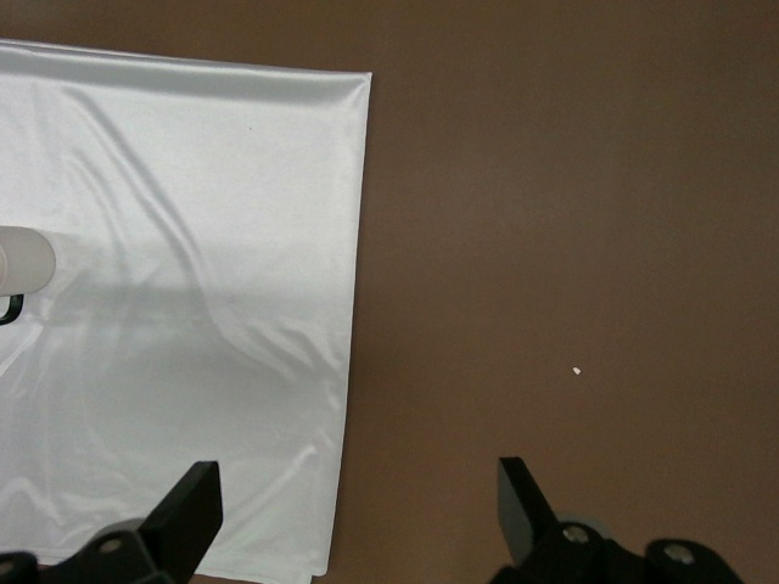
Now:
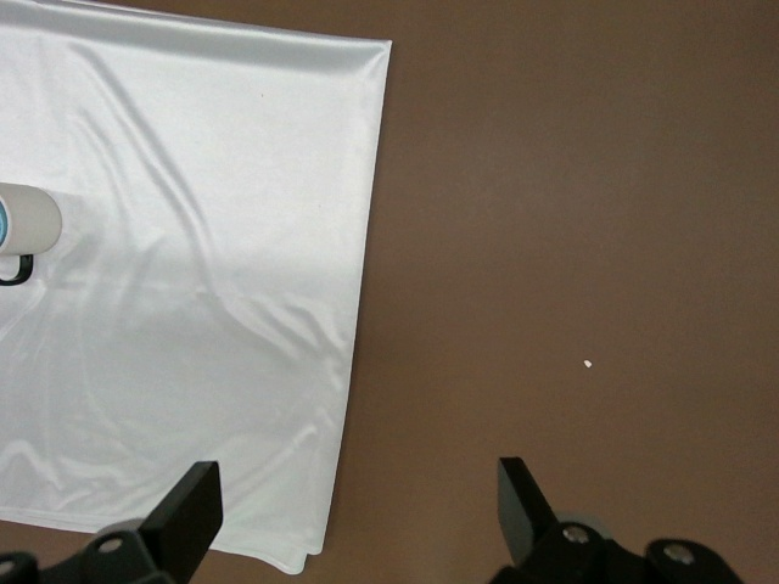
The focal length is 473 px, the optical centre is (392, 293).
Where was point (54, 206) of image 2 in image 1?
[47, 245]
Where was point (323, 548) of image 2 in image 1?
[327, 569]
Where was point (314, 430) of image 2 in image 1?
[314, 450]
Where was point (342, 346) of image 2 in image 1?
[338, 365]
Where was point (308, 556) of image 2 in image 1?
[313, 578]
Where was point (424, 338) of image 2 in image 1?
[417, 354]
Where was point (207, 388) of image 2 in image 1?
[206, 415]
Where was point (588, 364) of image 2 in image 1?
[577, 371]
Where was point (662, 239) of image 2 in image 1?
[639, 247]
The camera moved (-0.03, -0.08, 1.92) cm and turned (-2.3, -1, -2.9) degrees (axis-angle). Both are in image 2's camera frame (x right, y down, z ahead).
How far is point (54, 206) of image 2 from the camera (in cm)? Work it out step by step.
In image 1: (47, 245)
Lens distortion: small
With the camera's turn undone = (47, 245) rotated by (2.3, 1, 2.9) degrees = (61, 209)
Shift in x = 61 − 54 = 7 px, too small to triangulate
Estimated depth ≈ 59.4 cm
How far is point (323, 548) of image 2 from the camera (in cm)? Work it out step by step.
In image 1: (327, 569)
Lens distortion: small
With the camera's turn undone = (327, 569) rotated by (2.3, 1, 2.9) degrees = (324, 540)
Shift in y = 540 − 548 = -8 px, too small to triangulate
Estimated depth ≈ 66.1 cm
